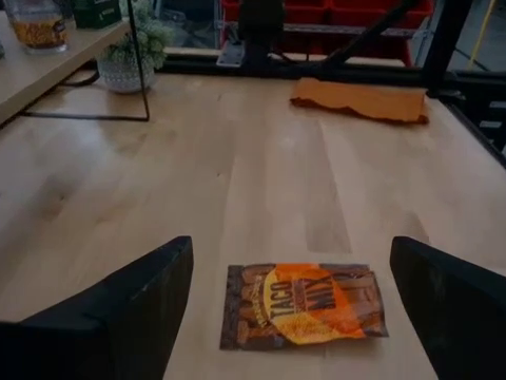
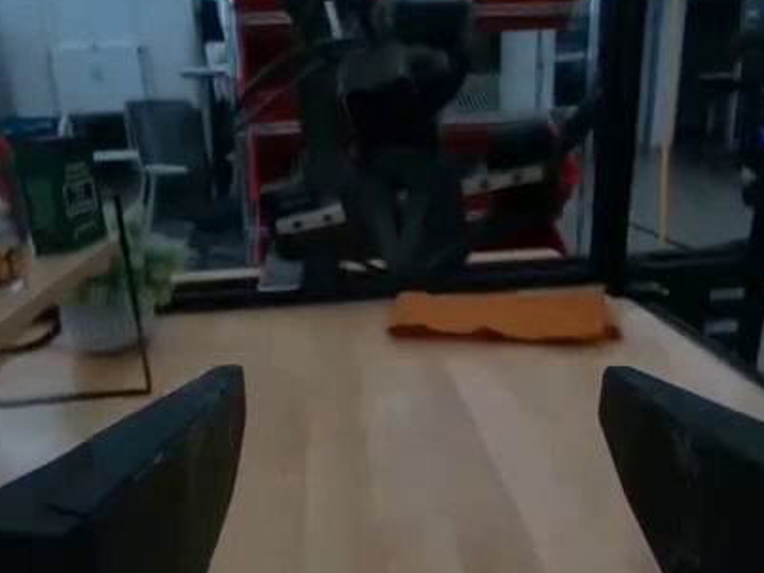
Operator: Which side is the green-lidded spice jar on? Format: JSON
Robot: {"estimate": "left"}
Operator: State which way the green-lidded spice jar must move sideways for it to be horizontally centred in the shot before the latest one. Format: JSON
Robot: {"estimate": "right"}
